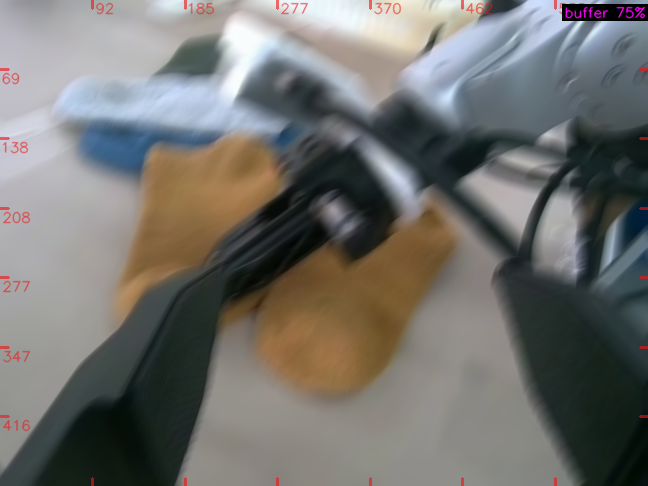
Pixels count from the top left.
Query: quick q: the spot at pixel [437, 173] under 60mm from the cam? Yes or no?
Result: No.
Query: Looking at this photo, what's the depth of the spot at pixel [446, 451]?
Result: About 170mm.
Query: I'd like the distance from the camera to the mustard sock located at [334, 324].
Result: About 190mm.
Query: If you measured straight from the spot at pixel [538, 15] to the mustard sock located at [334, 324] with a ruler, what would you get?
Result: About 160mm.
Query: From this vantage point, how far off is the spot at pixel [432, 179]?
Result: About 111mm.
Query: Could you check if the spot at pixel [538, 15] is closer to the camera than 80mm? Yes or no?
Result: No.
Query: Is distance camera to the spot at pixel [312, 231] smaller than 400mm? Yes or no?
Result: Yes.
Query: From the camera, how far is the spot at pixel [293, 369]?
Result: About 182mm.
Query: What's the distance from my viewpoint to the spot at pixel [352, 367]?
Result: About 181mm.
